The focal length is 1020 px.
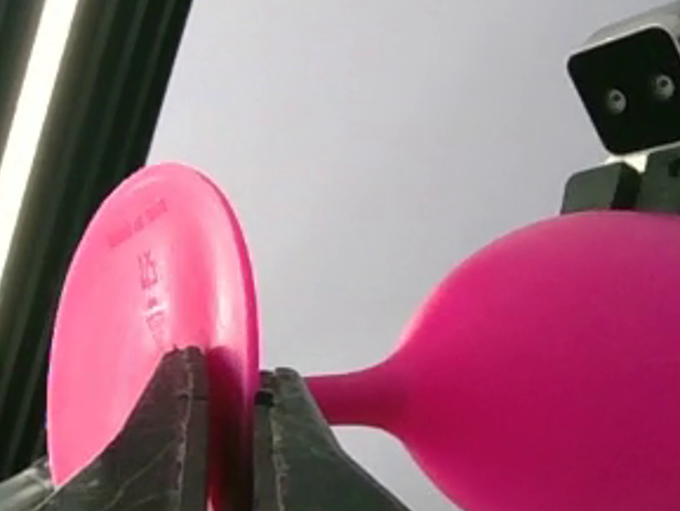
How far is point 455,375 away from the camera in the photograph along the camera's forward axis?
186 mm

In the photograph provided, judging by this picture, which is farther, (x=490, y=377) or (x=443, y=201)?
(x=443, y=201)

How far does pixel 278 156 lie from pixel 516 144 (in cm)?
20.4

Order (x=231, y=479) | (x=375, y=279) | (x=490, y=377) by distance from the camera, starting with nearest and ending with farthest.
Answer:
1. (x=231, y=479)
2. (x=490, y=377)
3. (x=375, y=279)

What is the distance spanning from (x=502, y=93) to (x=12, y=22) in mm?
1702

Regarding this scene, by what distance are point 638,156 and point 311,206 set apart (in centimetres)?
54.1

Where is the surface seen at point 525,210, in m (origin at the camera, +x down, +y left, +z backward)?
(-0.036, -0.146, -0.827)

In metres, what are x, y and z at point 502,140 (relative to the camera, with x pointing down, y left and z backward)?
(-0.092, -0.128, -0.826)

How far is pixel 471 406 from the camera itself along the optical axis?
18.5cm

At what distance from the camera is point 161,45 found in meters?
2.665

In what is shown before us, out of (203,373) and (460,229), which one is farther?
(460,229)

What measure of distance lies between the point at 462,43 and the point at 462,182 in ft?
0.365

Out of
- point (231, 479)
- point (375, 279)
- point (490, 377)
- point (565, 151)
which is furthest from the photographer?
point (375, 279)

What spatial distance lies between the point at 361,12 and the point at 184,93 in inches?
6.96

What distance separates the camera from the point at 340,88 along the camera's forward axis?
0.862 metres

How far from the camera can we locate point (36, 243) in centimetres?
261.1

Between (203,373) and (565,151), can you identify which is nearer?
(203,373)

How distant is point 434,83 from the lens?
0.837m

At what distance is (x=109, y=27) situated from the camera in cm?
252.4

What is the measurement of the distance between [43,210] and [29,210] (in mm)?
57

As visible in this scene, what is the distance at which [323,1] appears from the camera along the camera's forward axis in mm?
856

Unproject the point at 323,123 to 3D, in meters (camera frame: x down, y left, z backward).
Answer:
(-0.112, 0.016, -0.871)

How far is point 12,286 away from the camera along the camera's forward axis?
8.494ft
